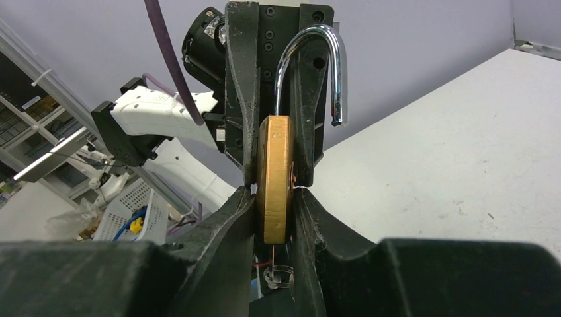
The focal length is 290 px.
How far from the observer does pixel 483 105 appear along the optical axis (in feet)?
2.099

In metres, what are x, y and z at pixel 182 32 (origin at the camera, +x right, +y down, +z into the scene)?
(-0.215, -0.281, 0.639)

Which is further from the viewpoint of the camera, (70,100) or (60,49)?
(70,100)

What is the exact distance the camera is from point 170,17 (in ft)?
2.028

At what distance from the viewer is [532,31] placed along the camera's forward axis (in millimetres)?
705

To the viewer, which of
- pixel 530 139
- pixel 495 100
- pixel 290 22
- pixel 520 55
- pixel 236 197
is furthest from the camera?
pixel 520 55

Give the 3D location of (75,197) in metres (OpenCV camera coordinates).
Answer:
(-1.850, 0.362, 2.584)

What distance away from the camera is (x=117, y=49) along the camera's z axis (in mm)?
635

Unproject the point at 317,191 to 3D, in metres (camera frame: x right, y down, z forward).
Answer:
(0.098, 0.084, 0.716)

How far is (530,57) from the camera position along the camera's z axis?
2.213 feet

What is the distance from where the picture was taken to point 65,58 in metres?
0.633

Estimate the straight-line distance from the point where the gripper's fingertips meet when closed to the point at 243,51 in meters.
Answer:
0.089

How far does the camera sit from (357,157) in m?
0.734

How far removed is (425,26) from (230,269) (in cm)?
82.9

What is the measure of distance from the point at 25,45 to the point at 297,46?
725 millimetres

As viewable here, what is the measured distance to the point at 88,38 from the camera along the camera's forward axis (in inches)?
24.29

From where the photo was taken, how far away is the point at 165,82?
0.686 metres

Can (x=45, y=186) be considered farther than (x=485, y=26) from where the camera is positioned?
Yes

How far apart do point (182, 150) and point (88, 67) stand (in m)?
0.351

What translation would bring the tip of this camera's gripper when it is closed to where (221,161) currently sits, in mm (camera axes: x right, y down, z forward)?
(-164, -8, 694)

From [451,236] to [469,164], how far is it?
16.6 centimetres

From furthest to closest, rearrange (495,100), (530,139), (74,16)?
(495,100) → (74,16) → (530,139)

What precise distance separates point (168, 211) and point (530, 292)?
1.010 metres

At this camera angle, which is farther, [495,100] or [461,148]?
[495,100]

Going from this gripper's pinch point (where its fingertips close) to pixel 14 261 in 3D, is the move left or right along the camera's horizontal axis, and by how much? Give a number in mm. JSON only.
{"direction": "left", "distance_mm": 27}

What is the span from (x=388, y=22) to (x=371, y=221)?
48.5cm

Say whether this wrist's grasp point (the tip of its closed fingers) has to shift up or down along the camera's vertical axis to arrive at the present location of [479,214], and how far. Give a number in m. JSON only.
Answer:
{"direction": "down", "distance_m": 0.076}
